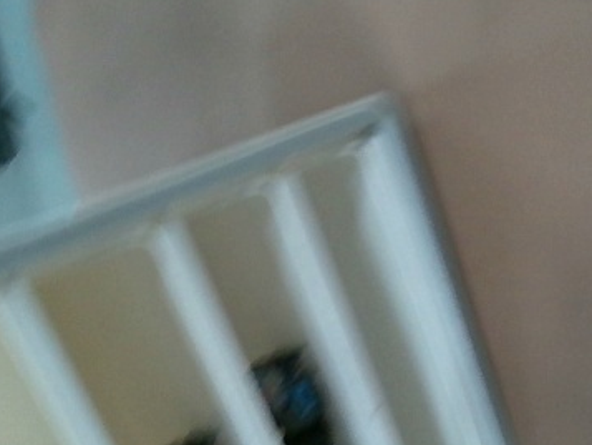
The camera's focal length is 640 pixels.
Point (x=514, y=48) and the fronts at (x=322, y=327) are 17cm apart.
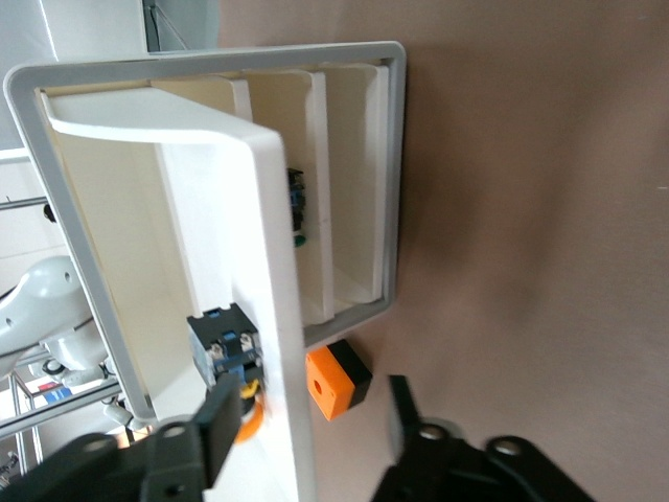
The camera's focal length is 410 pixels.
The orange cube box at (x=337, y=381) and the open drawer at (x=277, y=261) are 43cm apart.
